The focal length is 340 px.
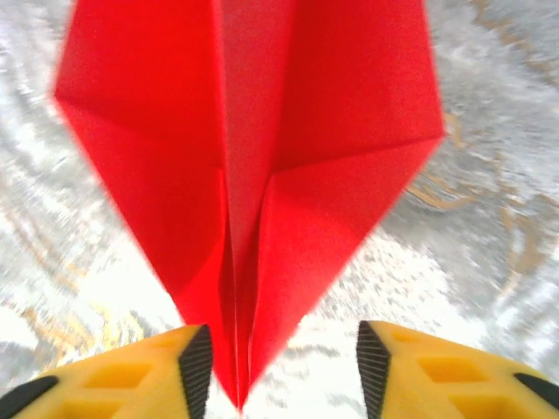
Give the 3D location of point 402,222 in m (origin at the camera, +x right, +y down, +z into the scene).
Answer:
(0.042, 0.004, 0.118)

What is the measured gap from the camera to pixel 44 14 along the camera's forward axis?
9.8 cm

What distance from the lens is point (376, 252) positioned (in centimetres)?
12.2

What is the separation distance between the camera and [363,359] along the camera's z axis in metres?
0.09

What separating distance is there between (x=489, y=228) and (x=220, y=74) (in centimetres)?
10.3

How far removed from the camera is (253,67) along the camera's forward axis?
3.62 inches

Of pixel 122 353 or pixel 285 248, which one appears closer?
pixel 122 353

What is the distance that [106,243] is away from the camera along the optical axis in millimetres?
121

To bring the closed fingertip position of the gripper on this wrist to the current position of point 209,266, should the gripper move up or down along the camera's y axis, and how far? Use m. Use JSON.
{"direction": "up", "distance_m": 0.018}

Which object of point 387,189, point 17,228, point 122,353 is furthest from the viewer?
point 17,228

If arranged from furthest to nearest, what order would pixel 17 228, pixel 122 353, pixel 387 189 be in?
pixel 17 228 → pixel 387 189 → pixel 122 353

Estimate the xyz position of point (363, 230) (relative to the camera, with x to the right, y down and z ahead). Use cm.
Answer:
(2.4, 0.6, 9.9)

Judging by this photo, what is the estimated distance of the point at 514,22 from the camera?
9.8cm

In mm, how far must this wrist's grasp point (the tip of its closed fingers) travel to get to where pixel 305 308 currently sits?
17

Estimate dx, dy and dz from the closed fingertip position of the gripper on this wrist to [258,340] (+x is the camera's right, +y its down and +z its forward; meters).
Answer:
(-0.008, 0.007, 0.016)

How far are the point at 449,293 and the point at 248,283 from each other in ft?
0.25

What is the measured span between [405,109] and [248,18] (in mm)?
48

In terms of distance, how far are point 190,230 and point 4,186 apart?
0.07m

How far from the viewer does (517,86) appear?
104 millimetres

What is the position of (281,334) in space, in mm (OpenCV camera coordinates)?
(0, 41, 111)

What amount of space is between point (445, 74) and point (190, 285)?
0.10 meters

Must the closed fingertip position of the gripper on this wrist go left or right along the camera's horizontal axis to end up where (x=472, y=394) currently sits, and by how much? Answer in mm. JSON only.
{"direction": "right", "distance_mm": 32}

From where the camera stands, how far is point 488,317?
13.0 cm

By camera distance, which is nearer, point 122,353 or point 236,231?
point 122,353

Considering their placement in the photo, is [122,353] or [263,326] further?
[263,326]

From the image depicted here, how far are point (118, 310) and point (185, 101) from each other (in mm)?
87

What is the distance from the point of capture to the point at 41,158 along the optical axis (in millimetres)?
112
